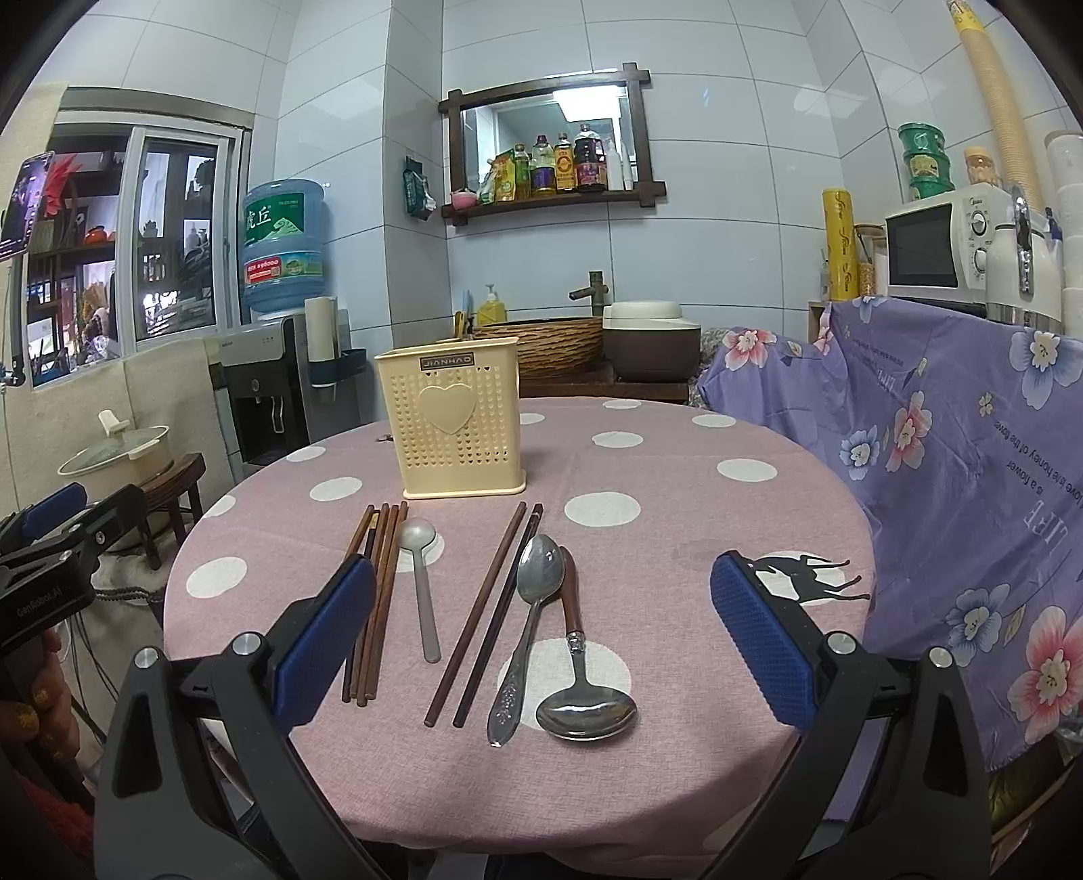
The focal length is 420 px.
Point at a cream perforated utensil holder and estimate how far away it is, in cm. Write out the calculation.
Pixel: (449, 395)
Opposite edges: (390, 423), (518, 415)
Apparent size = √((518 - 390)² + (423 - 415)²) = 128 px
Actual size ≈ 13.1 cm
Distance from the camera = focal length · actual size / apparent size = 420 · 13.1 / 128 = 43.0 cm
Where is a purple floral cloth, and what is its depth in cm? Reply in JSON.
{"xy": [866, 386], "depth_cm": 78.9}
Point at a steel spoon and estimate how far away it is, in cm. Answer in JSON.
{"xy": [539, 573], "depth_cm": 26.4}
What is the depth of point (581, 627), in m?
0.23
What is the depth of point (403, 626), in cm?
24.2
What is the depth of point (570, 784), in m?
0.13
